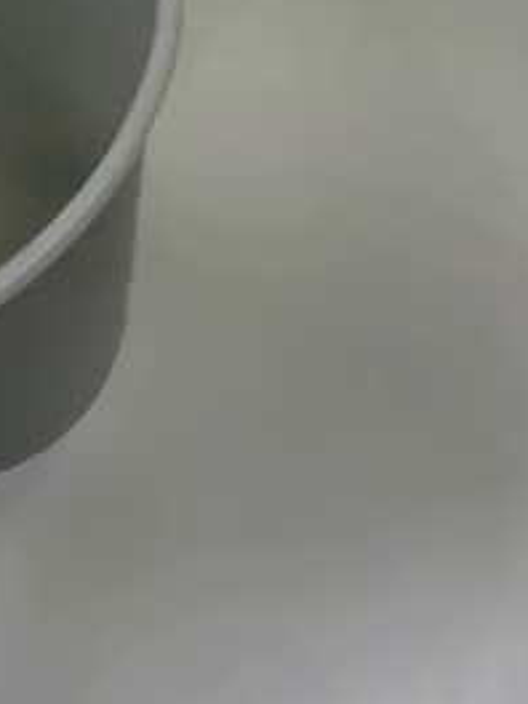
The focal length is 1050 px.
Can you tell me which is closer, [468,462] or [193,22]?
[468,462]

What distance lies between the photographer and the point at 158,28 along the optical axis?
0.808 ft

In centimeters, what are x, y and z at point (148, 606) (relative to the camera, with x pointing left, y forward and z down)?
(4.6, 42.9, 10.1)

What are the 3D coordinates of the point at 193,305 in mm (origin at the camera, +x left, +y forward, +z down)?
(31, 468, -21)

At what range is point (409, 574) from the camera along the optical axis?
43.9 centimetres

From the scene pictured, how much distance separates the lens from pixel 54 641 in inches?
16.65

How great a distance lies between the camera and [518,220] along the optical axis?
492 mm

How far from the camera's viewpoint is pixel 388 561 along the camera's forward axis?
0.440 m

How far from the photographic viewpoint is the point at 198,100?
0.500 m

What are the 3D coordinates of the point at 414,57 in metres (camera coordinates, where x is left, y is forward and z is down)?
(-0.076, 0.516, -0.149)

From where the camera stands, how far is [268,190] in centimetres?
48.8

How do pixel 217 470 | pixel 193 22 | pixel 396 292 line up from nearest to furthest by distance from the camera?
pixel 217 470
pixel 396 292
pixel 193 22

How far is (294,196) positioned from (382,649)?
0.205m

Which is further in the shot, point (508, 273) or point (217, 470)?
point (508, 273)

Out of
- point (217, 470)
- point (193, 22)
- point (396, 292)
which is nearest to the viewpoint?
point (217, 470)

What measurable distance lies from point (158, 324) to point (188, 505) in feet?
0.265

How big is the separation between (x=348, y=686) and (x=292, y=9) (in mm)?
322

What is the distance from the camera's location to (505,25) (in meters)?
0.526

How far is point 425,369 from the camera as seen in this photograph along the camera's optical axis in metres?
0.466

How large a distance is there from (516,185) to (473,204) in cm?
2.4

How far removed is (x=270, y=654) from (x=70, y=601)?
8.2 cm

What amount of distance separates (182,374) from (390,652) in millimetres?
144

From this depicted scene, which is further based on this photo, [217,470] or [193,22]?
[193,22]
